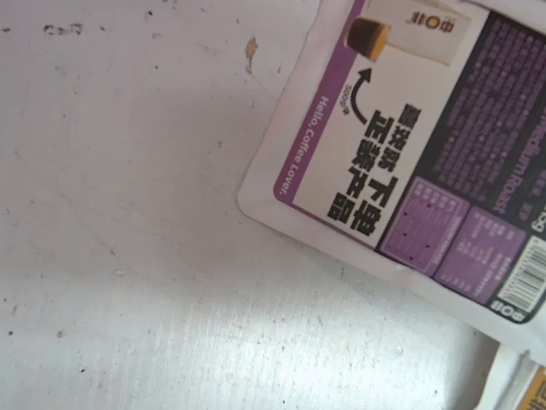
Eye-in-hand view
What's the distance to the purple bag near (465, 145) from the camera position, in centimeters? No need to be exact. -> about 14 cm
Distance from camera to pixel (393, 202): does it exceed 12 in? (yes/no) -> no
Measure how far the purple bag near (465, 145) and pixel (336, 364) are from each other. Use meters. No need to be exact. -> about 0.09 m
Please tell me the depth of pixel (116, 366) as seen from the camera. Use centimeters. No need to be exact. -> about 15 cm
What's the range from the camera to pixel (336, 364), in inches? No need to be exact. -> about 6 in
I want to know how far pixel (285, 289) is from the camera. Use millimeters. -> about 154 mm
